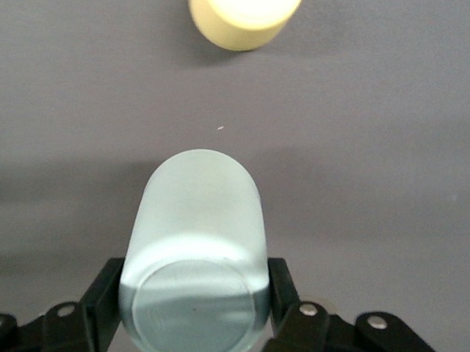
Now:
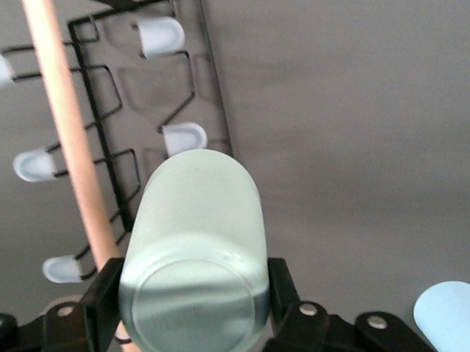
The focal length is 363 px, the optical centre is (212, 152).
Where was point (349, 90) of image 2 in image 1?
[55, 221]
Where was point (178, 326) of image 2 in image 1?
moved
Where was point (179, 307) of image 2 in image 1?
moved
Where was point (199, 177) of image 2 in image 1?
moved
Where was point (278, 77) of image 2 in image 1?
out of view
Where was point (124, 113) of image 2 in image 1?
out of view
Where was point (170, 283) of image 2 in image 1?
moved
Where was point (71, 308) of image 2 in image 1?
on the gripper
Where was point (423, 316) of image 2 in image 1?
out of view
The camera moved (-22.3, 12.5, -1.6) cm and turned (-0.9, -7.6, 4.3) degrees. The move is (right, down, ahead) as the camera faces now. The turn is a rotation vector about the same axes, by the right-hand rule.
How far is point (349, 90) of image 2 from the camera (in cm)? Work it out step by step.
Same point in image 1: (55, 221)
Lens distortion: small
With the camera's turn undone = (55, 221) rotated by (0.9, 7.6, -4.3) degrees = (115, 221)
Disparity in x = 115 − 349 = -234 px
Pixels from centre = 115 − 212 = -97 px
Depth = (focal length × move right − pixels from centre × move ahead) ÷ disparity = (363 × (-22.3) − (-97) × (-1.6)) ÷ (-234) = (-8094.9 − 155.2) ÷ (-234) = -8250.1 ÷ (-234) = 35.3 cm
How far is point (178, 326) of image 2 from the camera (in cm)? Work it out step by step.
Same point in image 1: it moved, so can't triangulate
Depth ≈ 12.5 cm
